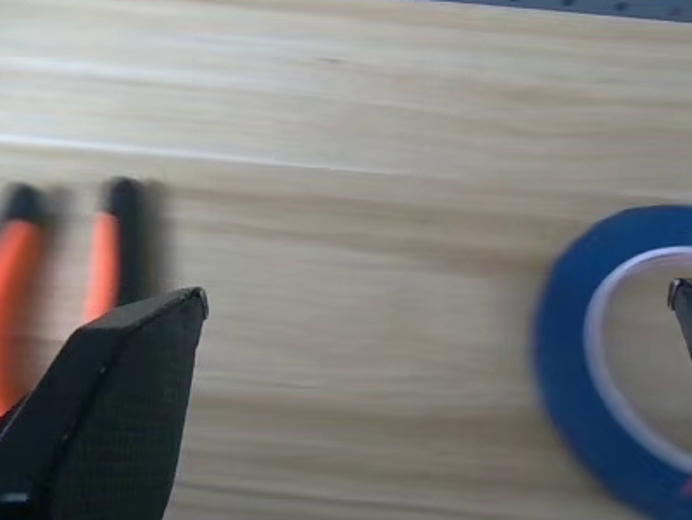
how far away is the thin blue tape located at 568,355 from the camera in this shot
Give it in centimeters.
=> 20.8 centimeters
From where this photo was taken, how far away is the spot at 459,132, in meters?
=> 0.266 meters
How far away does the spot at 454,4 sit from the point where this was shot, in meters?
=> 0.305 meters
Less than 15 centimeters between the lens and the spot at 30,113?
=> No
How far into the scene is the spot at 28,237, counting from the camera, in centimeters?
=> 23.3 centimeters
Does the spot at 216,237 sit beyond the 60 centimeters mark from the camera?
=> No
